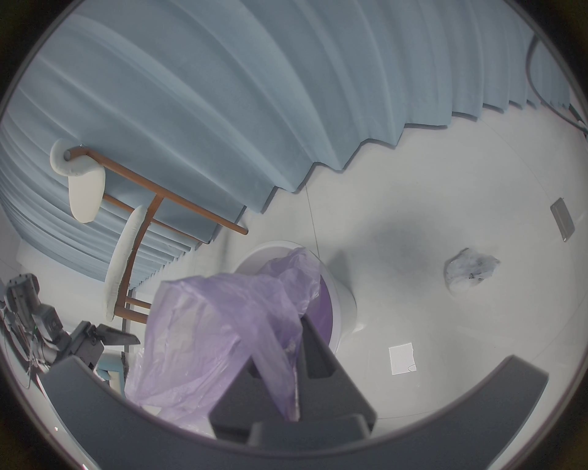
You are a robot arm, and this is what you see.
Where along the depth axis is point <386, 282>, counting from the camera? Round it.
33 cm from the camera.

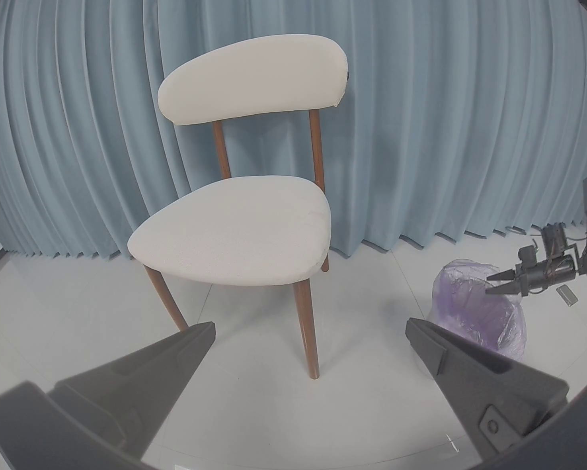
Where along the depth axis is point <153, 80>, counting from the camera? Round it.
47 cm from the camera.

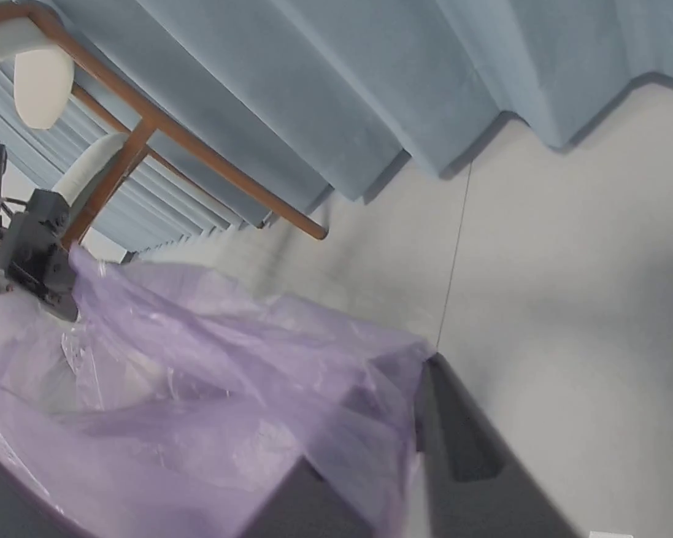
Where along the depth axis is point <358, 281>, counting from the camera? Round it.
51 cm from the camera.

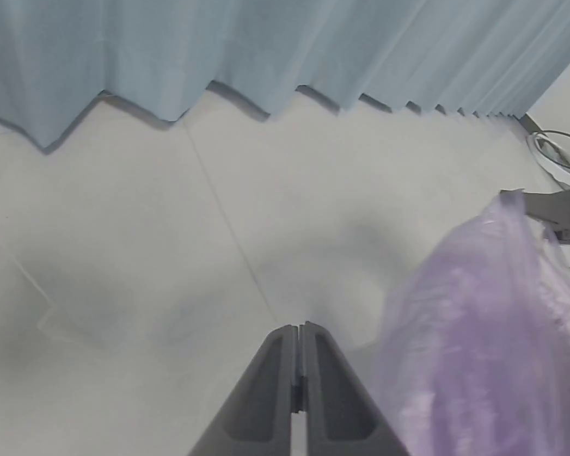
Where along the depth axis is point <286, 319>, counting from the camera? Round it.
34 cm from the camera.

